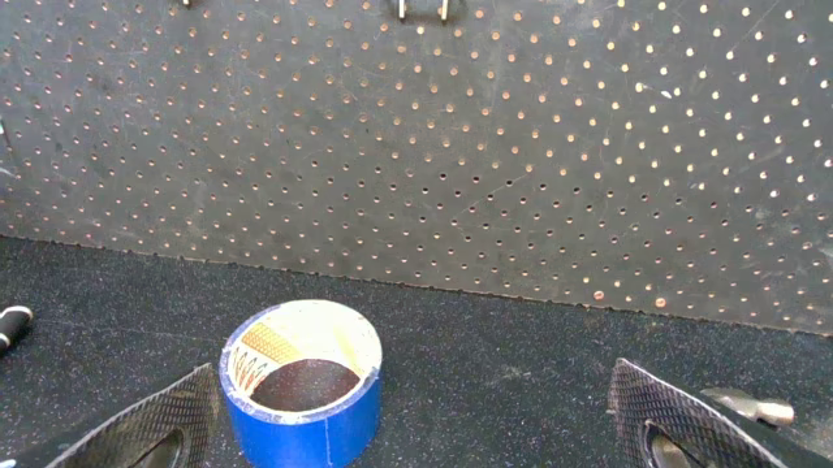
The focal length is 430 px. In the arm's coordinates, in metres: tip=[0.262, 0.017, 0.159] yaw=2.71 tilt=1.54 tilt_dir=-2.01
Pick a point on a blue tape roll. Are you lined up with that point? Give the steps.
Blue tape roll: at (319, 437)
Where the gripper would land if lowered straight down: below the picture
Gap right in the picture ≈ -0.041 m
Gap up in the picture ≈ 0.064 m
Picture right, in the arm's axes = (cos(yaw), sin(yaw)) = (cos(2.71), sin(2.71)) = (-0.908, 0.418)
Picture up, in the arm's axes = (-sin(yaw), cos(yaw)) = (-0.418, -0.908)
Move = gap right × picture right + gap up × picture up = -0.041 × (-0.908, 0.418) + 0.064 × (-0.418, -0.908) = (0.010, -0.075) m
New position = tip + move = (0.262, 0.017) + (0.010, -0.075) = (0.272, -0.058) m
Length of the move = √(0.010² + (-0.075)²) = 0.076 m
Lined up (within 0.02 m)? 0.076 ≥ 0.02, so no
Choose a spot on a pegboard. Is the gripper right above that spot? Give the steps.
Pegboard: at (562, 151)
Where the gripper would land if lowered straight down: below the picture
Gap right in the picture ≈ 0.107 m
Gap up in the picture ≈ 0.236 m
Picture right, in the arm's axes = (cos(yaw), sin(yaw)) = (cos(2.71), sin(2.71)) = (-0.908, 0.418)
Picture up, in the arm's axes = (-sin(yaw), cos(yaw)) = (-0.418, -0.908)
Move = gap right × picture right + gap up × picture up = 0.107 × (-0.908, 0.418) + 0.236 × (-0.418, -0.908) = (-0.196, -0.170) m
New position = tip + move = (0.262, 0.017) + (-0.196, -0.170) = (0.066, -0.153) m
Length of the move = √((-0.196)² + (-0.170)²) = 0.259 m
Lined up (within 0.02 m)? 0.259 ≥ 0.02, so no
